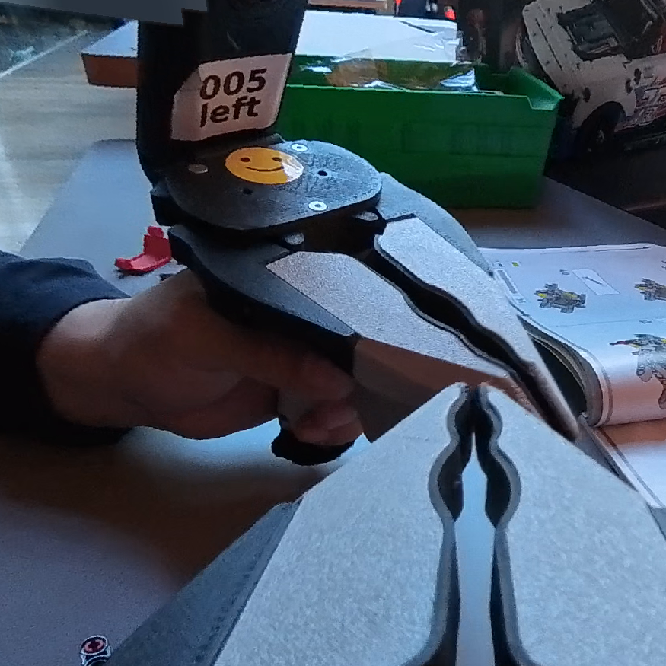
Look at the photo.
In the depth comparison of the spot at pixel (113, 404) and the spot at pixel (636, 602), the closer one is the spot at pixel (636, 602).
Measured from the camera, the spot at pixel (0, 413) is 32.3 centimeters away.
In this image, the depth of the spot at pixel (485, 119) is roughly 58.9 centimeters.
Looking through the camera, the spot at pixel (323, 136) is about 61.1 centimeters away.
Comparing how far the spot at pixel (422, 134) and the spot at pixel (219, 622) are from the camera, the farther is the spot at pixel (422, 134).
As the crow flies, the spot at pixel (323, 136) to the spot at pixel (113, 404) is 39.1 centimeters.
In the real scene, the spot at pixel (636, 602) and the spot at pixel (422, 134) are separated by 57.7 centimeters, point to point.
